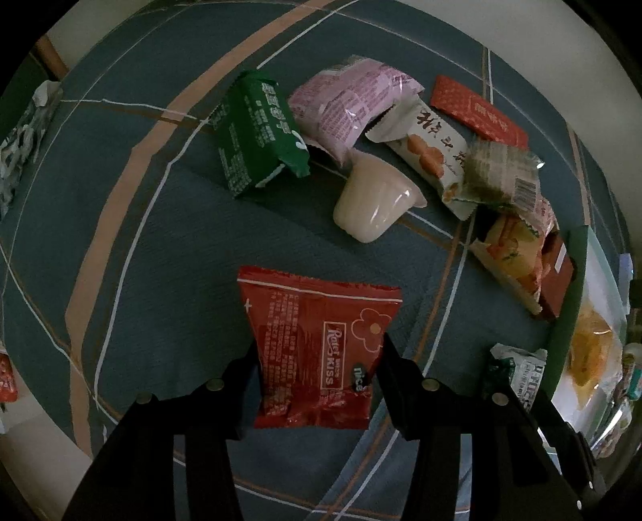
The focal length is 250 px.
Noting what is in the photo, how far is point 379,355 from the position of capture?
3.75 inches

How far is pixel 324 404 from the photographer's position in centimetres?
9.3

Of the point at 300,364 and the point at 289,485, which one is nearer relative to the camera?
the point at 300,364

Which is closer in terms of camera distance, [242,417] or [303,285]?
[242,417]

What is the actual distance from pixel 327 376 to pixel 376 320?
3.0 centimetres

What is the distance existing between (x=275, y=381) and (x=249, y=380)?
1.3 centimetres

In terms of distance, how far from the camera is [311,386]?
0.305 feet

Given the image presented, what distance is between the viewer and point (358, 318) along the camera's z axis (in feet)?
0.309

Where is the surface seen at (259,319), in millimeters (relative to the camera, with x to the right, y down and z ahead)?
(-22, 17, 89)

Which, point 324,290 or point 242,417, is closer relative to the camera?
point 242,417

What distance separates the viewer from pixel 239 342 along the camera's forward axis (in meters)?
0.139

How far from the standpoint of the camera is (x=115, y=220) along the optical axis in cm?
13.0

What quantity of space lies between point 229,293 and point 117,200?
11.7cm

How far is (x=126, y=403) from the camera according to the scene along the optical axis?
0.121 metres

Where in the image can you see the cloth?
[169,241]

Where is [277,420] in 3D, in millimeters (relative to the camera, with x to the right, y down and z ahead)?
(-18, 61, 89)

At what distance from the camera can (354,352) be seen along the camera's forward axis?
0.308ft

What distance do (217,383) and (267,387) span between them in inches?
0.86
